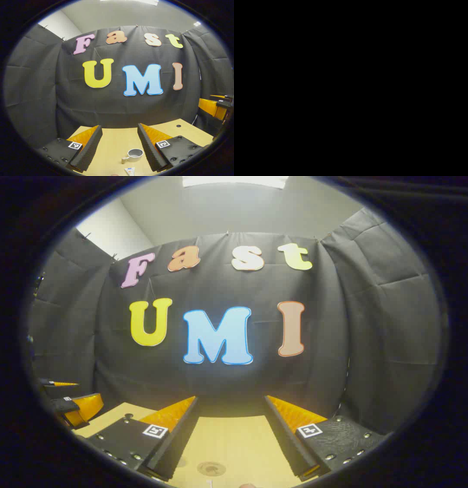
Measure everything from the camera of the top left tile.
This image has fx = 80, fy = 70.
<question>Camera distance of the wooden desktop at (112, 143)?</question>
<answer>The camera is 41 cm from the wooden desktop at (112, 143).</answer>
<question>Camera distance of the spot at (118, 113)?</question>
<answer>The camera is 73 cm from the spot at (118, 113).</answer>
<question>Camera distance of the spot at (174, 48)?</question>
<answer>The camera is 68 cm from the spot at (174, 48).</answer>
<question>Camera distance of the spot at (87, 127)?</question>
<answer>The camera is 64 cm from the spot at (87, 127).</answer>
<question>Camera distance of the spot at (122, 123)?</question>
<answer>The camera is 73 cm from the spot at (122, 123).</answer>
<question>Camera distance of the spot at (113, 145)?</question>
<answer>The camera is 39 cm from the spot at (113, 145).</answer>
